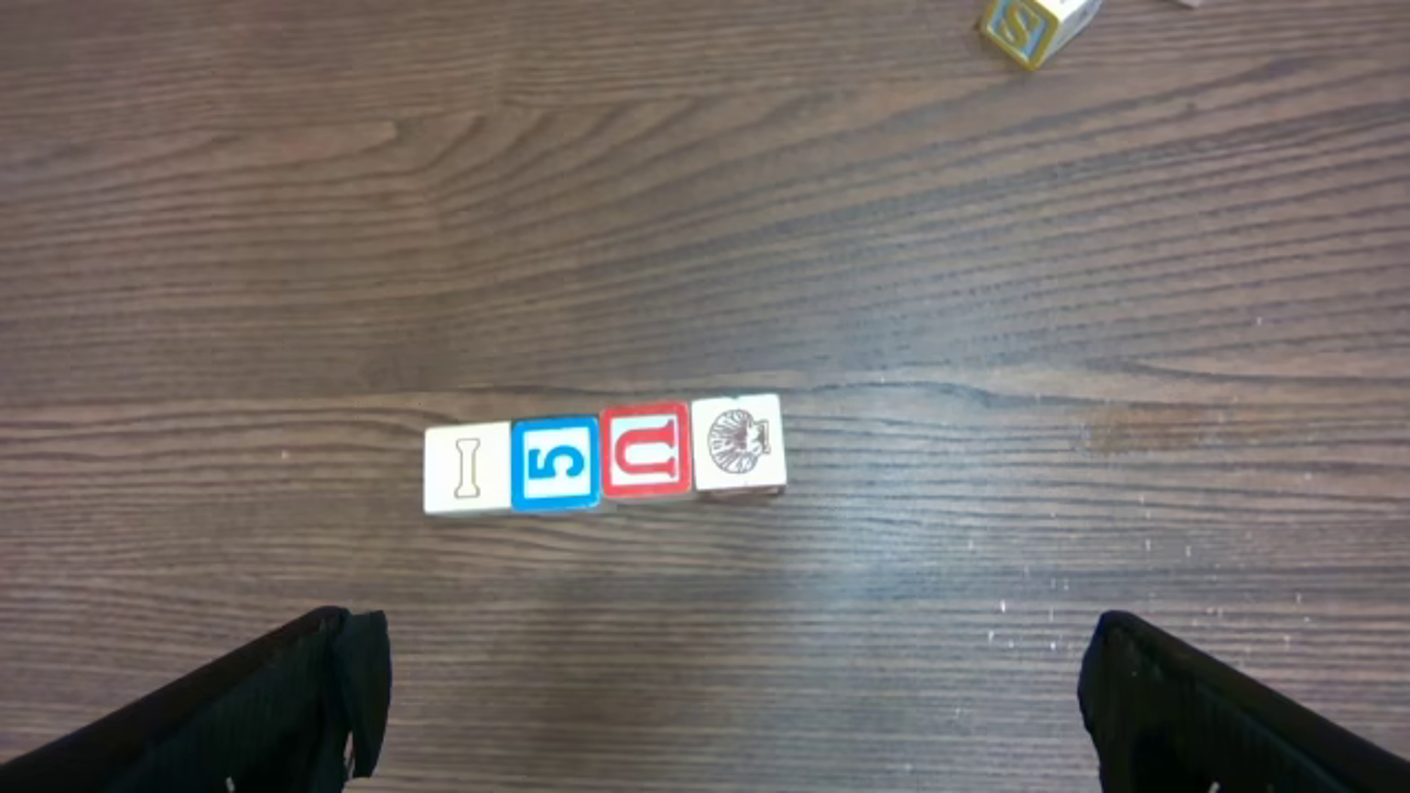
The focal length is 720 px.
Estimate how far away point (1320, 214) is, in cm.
26.2
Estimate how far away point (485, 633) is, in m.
0.256
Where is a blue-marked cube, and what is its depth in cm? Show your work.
Position in the image: (556, 483)
Edge pixels: (556, 419), (556, 509)
Size in the image = 509 - 419 = 90 px
Real size: about 3.0 cm
Distance from the camera = focal length * real size / size in the image = 720 * 3.0 / 90 = 24.0 cm
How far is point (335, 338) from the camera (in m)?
0.287
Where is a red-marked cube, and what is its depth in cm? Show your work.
Position in the image: (644, 428)
Edge pixels: (644, 406), (649, 497)
Size in the image = sqrt((649 - 644)^2 + (497 - 406)^2) = 91 px
Real size: about 3.0 cm
Distance from the camera = focal length * real size / size in the image = 720 * 3.0 / 91 = 23.7 cm
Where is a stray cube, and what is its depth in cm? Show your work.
Position in the image: (736, 421)
Edge pixels: (734, 396), (742, 493)
Size in the image = sqrt((742 - 734)^2 + (493 - 396)^2) = 97 px
Real size: about 3.1 cm
Distance from the camera = focal length * real size / size in the image = 720 * 3.1 / 97 = 23.0 cm
